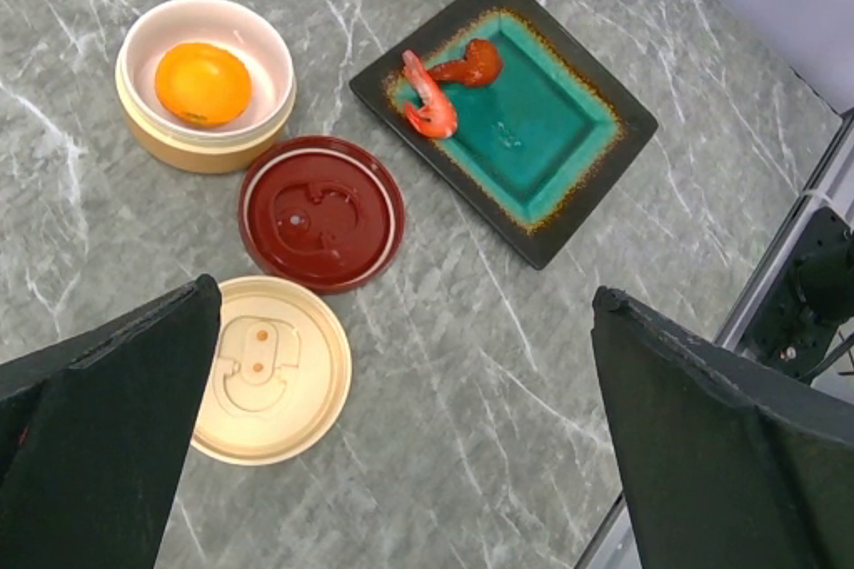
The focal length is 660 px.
1. How much reach is still needed along the approach axis to get level with the red lid at (322, 212)? Answer in m.
0.224 m
2. Is the separation between the teal tray at (549, 137) and the tool tip below 0.2 m? Answer yes or no.
no
3. what's the side-to-side gap from the fingers to the red lid at (322, 212)
Answer in m.
0.075 m left
